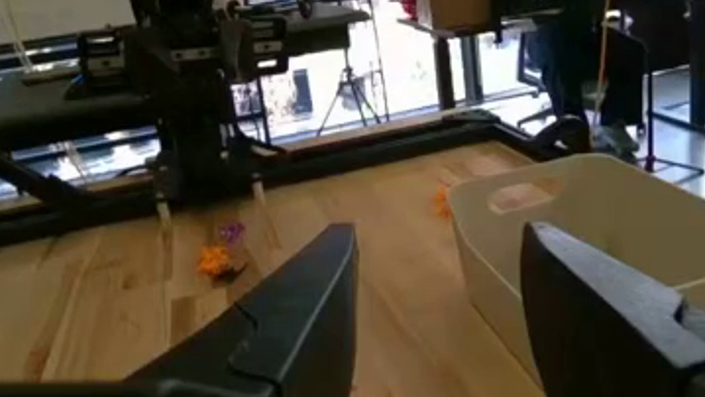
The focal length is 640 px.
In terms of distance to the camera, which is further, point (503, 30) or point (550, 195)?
point (503, 30)

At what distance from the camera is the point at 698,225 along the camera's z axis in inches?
15.61

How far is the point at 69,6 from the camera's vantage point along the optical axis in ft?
7.80

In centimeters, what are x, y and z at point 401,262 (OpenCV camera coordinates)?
(4.3, 5.3, 54.9)

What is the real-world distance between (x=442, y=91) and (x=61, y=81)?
6.428ft

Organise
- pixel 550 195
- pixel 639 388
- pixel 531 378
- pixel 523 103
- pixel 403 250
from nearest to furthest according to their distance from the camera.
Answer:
pixel 639 388
pixel 531 378
pixel 550 195
pixel 403 250
pixel 523 103

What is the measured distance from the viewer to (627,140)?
2699 mm

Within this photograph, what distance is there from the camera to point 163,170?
2.517ft

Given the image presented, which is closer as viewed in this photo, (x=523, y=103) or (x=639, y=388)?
(x=639, y=388)

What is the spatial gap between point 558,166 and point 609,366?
0.44 m

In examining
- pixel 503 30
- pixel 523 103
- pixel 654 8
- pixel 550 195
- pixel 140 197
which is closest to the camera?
pixel 550 195

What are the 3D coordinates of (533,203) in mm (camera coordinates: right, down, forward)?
(140, 3, 489)

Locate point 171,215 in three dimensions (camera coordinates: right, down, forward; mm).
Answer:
(-201, 17, 733)

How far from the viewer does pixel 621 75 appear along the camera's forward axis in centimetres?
262.4

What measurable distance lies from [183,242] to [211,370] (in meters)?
0.62

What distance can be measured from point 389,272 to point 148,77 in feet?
0.86

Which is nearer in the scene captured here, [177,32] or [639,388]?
[639,388]

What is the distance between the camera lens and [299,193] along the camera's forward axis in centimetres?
73.6

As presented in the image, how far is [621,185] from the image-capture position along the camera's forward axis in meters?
0.47

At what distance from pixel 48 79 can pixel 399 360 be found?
126.0 cm

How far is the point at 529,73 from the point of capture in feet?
10.21

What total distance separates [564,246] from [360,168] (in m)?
0.70

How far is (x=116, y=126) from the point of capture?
113.0cm
